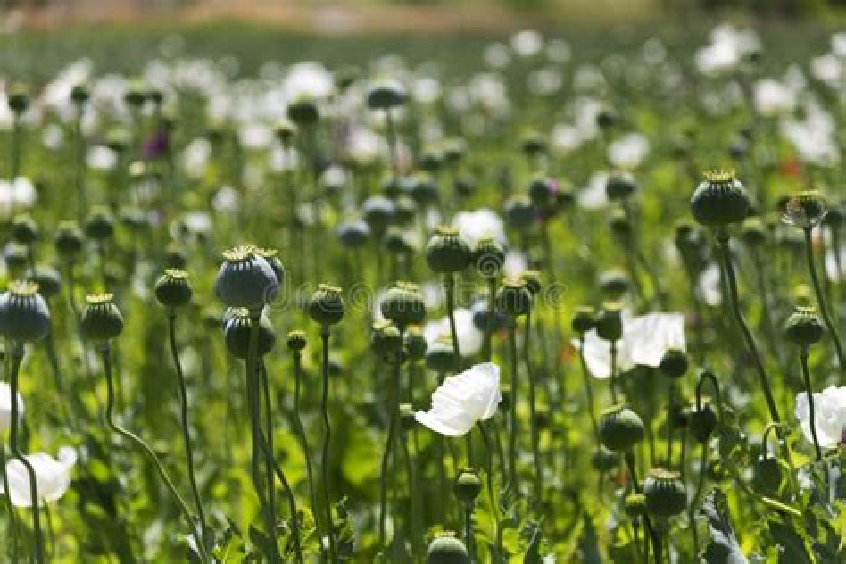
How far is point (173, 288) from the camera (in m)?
2.232
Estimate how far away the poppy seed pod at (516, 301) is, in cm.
232.7
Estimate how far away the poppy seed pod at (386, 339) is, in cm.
231.3
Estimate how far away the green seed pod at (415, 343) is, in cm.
244.2
